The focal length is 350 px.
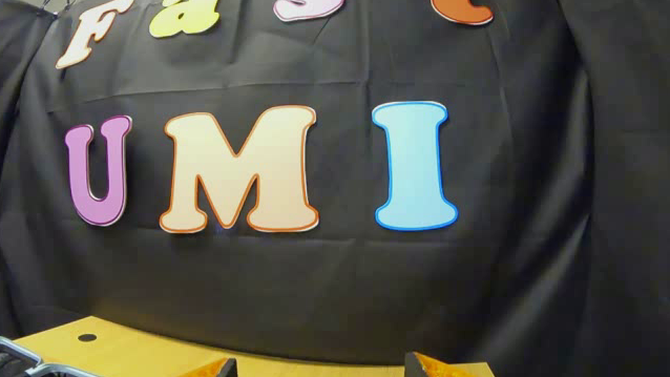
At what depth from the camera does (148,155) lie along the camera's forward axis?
742 mm

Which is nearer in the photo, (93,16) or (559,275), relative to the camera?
(559,275)

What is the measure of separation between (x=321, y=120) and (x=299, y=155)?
0.106 meters

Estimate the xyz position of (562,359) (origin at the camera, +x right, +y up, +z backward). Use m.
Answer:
(0.613, -0.494, -0.627)

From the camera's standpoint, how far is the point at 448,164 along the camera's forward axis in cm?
69.6

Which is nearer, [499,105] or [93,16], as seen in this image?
[499,105]

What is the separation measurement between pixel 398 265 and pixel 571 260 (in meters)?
0.437

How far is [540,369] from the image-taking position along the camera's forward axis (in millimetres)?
635

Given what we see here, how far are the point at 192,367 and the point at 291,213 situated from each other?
0.461 metres

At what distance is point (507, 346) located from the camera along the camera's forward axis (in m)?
0.652

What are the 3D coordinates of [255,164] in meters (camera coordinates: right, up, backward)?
(-0.173, 0.062, -0.722)

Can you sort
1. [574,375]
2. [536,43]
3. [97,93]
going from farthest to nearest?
[97,93] > [536,43] > [574,375]

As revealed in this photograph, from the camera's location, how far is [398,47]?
74.8 centimetres

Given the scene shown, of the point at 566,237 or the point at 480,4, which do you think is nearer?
the point at 566,237

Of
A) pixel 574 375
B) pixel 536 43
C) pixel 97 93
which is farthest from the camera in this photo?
pixel 97 93

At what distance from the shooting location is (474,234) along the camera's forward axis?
66.7 centimetres

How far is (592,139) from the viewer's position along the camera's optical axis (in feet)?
2.097

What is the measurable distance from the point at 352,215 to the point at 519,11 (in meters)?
0.800

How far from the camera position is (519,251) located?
26.20 inches

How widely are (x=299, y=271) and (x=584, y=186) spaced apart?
70.8cm

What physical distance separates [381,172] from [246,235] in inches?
13.01

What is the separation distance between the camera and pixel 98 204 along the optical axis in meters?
0.733

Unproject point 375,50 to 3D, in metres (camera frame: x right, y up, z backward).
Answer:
(0.099, 0.380, -0.752)
